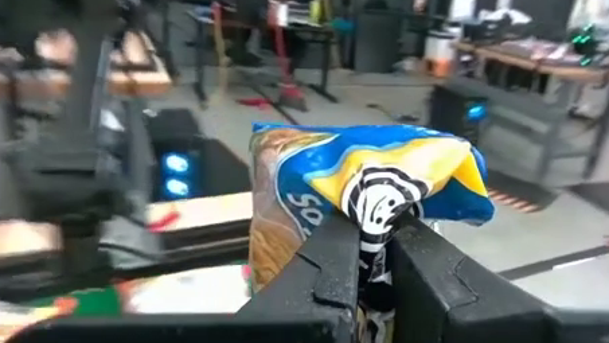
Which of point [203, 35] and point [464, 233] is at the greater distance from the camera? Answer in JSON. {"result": "point [203, 35]"}
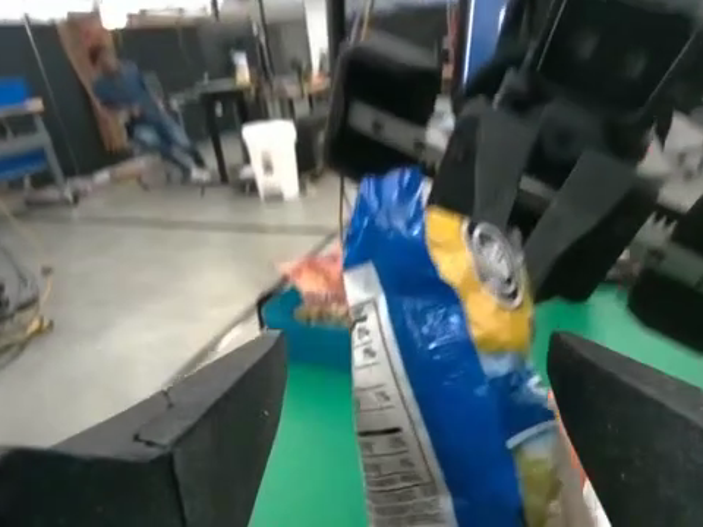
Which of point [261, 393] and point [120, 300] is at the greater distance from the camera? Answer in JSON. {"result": "point [120, 300]"}
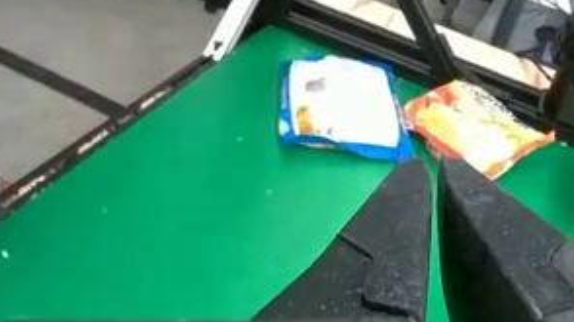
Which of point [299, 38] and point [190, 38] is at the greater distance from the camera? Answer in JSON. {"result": "point [190, 38]"}
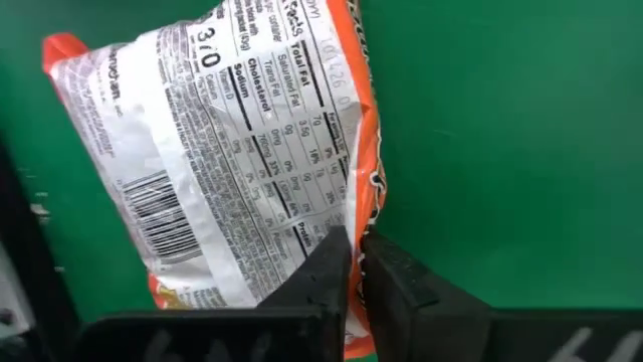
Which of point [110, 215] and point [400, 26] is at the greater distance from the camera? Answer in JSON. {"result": "point [110, 215]"}
